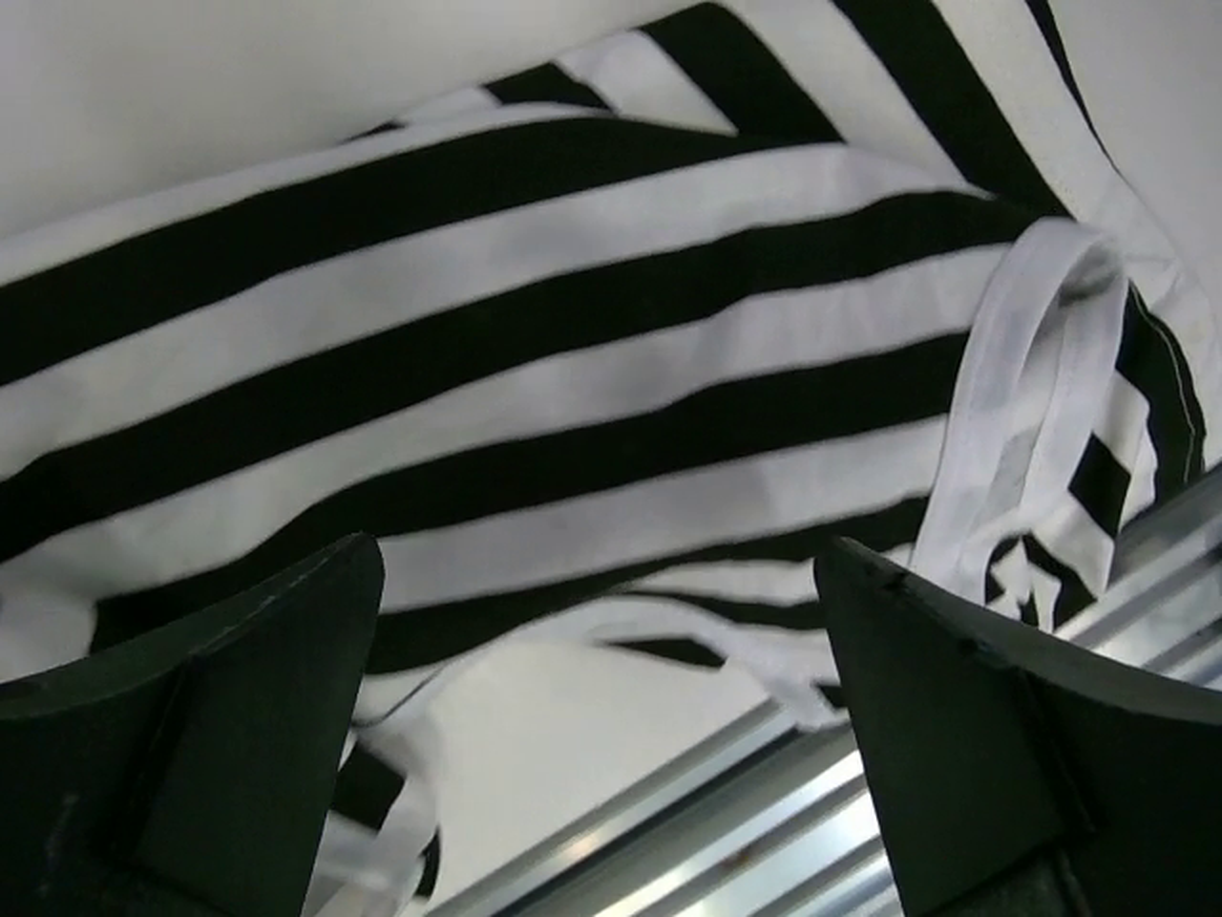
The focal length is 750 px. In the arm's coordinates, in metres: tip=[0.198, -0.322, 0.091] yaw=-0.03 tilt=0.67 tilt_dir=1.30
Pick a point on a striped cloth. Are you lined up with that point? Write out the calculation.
Striped cloth: pixel (573, 383)
Where the gripper would land if it went straight down: (577, 509)
Error right in the image ≈ 0.000 m
Error up in the image ≈ 0.031 m
Image right, in the arm's axes = (cos(yaw), sin(yaw)) = (cos(-0.03), sin(-0.03)) = (1.000, -0.030)
Image up, in the arm's axes = (-sin(yaw), cos(yaw)) = (0.030, 1.000)
Move = error right × image right + error up × image up = 0.000 × (1.000, -0.030) + 0.031 × (0.030, 1.000) = (0.001, 0.031) m
New position = tip + move = (0.198, -0.322) + (0.001, 0.031) = (0.199, -0.291) m
Distance to move = √(0.001² + 0.031²) = 0.031 m
Lined up (within 0.02 m)? 0.031 ≥ 0.02, so no
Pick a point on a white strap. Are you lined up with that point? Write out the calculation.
White strap: pixel (982, 402)
Where the gripper would land if it went straight down: (577, 509)
Error right in the image ≈ 0.092 m
Error up in the image ≈ 0.029 m
Image right, in the arm's axes = (cos(yaw), sin(yaw)) = (cos(-0.03), sin(-0.03)) = (1.000, -0.030)
Image up, in the arm's axes = (-sin(yaw), cos(yaw)) = (0.030, 1.000)
Move = error right × image right + error up × image up = 0.092 × (1.000, -0.030) + 0.029 × (0.030, 1.000) = (0.093, 0.026) m
New position = tip + move = (0.198, -0.322) + (0.093, 0.026) = (0.291, -0.296) m
Distance to move = √(0.093² + 0.026²) = 0.097 m
Lined up (within 0.02 m)? 0.097 ≥ 0.02, so no
